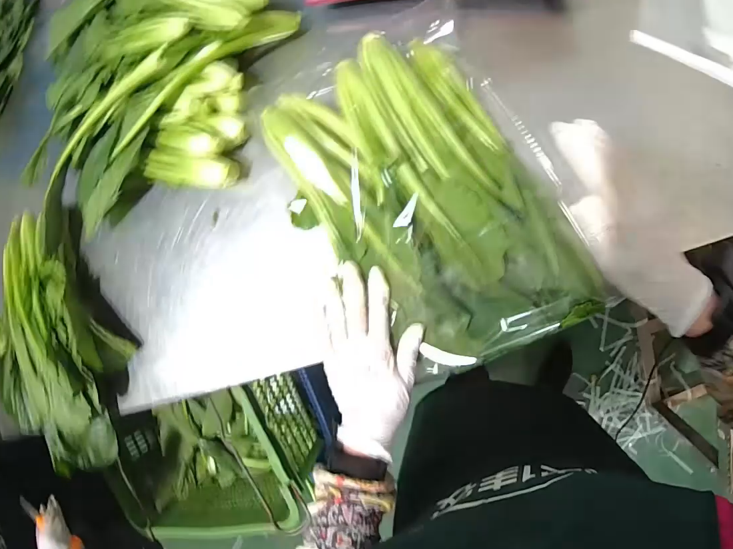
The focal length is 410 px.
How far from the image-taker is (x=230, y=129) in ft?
1.348

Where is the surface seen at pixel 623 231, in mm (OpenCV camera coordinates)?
(172, -31, 237)

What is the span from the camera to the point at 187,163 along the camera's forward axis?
1.368 feet

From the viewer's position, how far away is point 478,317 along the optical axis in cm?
35.9

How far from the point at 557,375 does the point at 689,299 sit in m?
0.962

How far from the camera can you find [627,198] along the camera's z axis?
232 millimetres

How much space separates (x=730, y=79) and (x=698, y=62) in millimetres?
49

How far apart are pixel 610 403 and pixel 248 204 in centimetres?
118.5

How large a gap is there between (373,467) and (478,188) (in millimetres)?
265

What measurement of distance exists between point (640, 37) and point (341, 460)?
1.772 feet

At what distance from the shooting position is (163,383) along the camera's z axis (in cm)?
47.0

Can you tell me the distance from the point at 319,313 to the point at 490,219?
0.188m

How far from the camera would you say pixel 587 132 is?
24.6 centimetres

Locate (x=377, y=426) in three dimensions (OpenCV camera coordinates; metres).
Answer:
(0.006, 0.141, 0.365)

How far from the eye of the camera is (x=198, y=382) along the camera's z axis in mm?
456

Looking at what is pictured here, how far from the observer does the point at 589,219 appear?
0.807 ft

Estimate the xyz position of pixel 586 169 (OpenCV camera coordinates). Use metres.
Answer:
(0.142, -0.072, 0.236)

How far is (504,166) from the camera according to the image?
1.089ft
